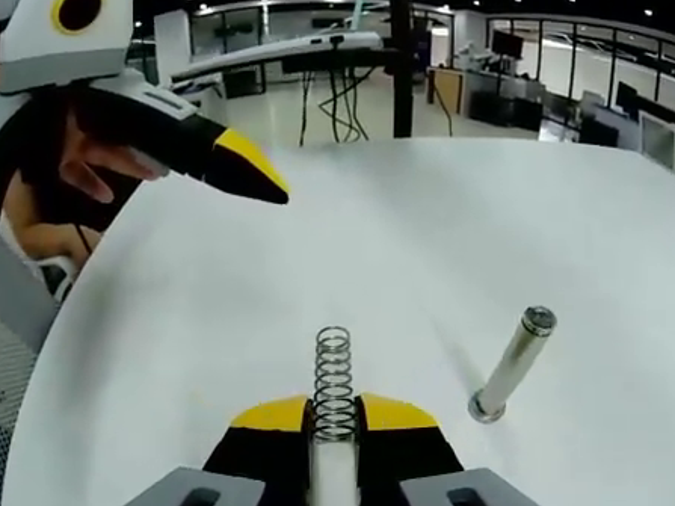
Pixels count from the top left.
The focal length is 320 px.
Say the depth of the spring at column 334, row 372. 132mm
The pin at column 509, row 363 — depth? 94mm
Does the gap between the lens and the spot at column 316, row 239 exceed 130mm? yes
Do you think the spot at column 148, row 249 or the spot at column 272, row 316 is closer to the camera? the spot at column 272, row 316
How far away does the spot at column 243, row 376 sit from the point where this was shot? 132mm
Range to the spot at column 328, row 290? 181mm
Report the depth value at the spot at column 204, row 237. 233mm
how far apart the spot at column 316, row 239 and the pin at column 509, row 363 160mm
